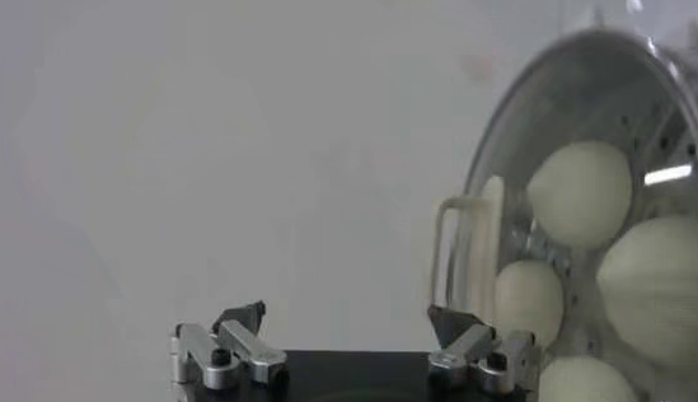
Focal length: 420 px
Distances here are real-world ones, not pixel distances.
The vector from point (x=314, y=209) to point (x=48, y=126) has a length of 418 mm.
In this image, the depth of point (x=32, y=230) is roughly 577 mm.
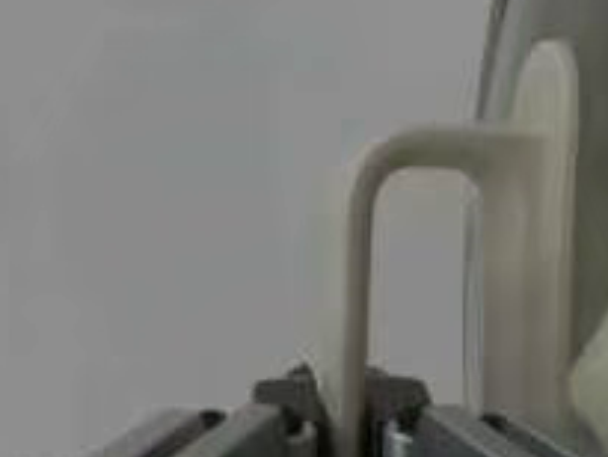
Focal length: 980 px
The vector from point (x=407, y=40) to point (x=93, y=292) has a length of 213 mm.
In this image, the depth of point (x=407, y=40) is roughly 522 mm.
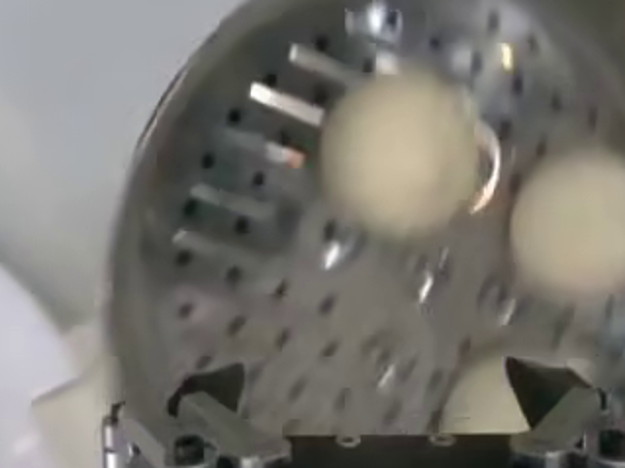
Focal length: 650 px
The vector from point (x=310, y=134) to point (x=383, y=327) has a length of 105 mm.
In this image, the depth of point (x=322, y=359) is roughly 327 mm.
